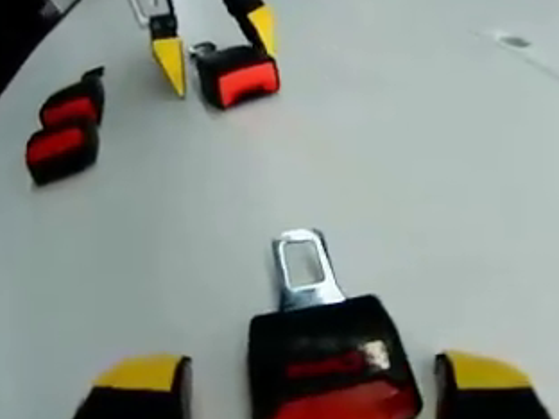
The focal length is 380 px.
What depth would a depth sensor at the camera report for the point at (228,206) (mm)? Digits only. 196
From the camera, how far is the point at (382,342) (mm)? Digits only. 104
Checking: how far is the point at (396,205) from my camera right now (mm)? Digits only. 185
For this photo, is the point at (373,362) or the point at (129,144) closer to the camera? point at (373,362)
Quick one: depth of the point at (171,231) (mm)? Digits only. 187
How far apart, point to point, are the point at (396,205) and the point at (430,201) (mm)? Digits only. 19
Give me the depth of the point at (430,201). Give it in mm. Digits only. 184
